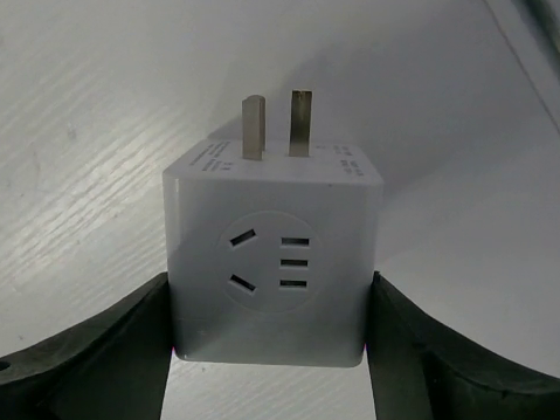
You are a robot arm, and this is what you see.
viewer distance to pixel [278, 376]	8.2 inches
depth at pixel [491, 224]	7.3 inches
pixel [448, 260] depth value	7.5 inches
pixel [530, 283] or pixel [434, 362] farther away	pixel [530, 283]
Euclidean pixel [434, 362]–pixel [530, 283]	5.6 inches
